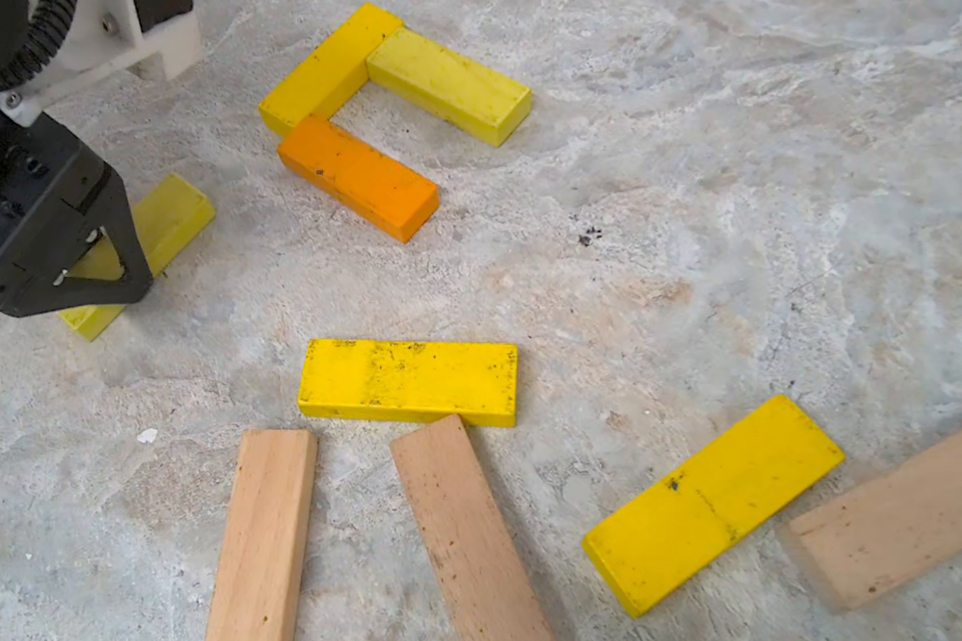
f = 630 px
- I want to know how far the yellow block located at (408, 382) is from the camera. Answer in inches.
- Roughly 10.3 in.
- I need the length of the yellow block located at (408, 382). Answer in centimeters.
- Roughly 9.1 cm.
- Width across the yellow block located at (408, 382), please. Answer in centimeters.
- Roughly 3.2 cm.
